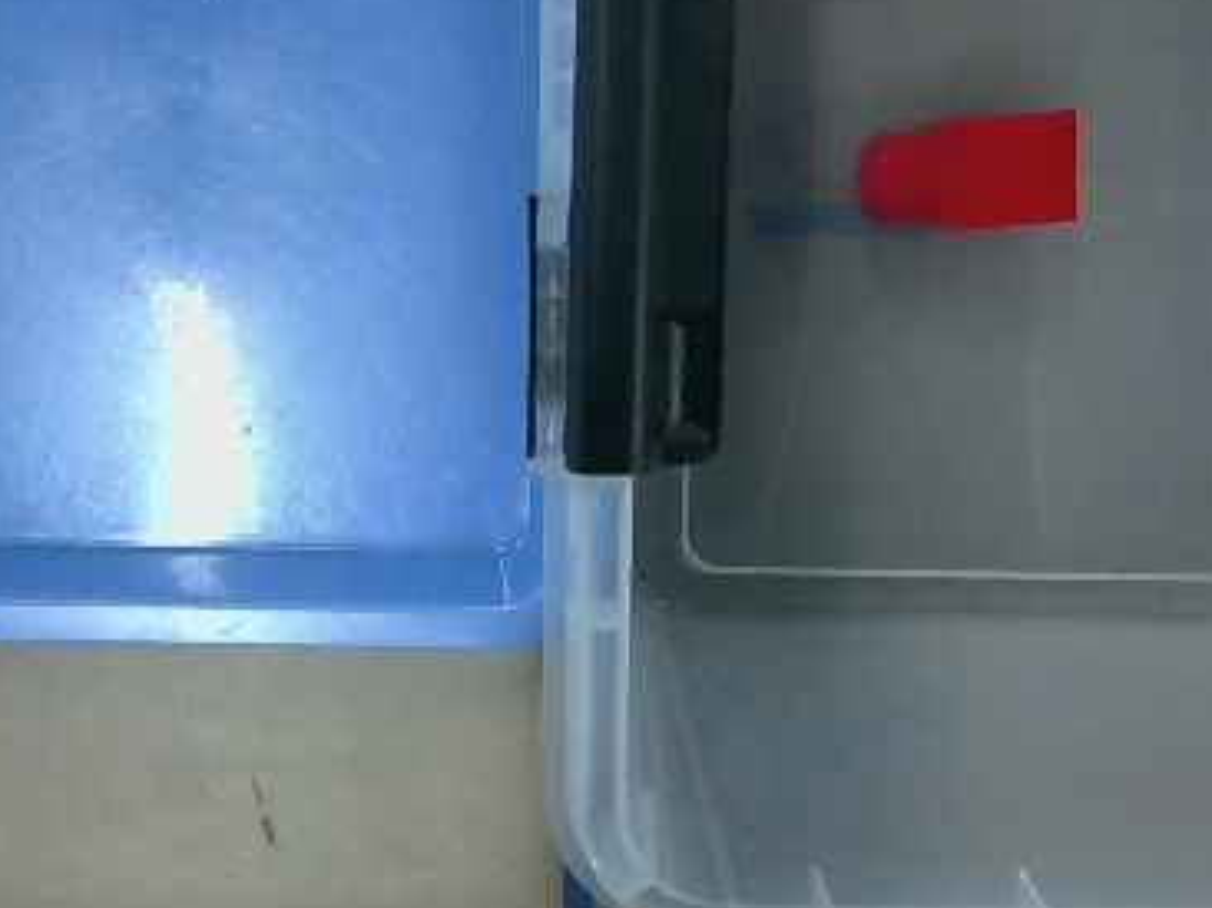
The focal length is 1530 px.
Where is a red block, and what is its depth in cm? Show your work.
Pixel: (995, 170)
Edges: (858, 182), (1079, 165)
Span in pixels = √((1079 − 858)² + (182 − 165)²) = 222 px
True span ≈ 6.0 cm
Depth = focal length × true span ÷ span in pixels = 1530 × 6.0 ÷ 222 = 41.4 cm
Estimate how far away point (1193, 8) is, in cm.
45.7
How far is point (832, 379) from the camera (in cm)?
47.6
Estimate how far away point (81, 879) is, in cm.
50.6
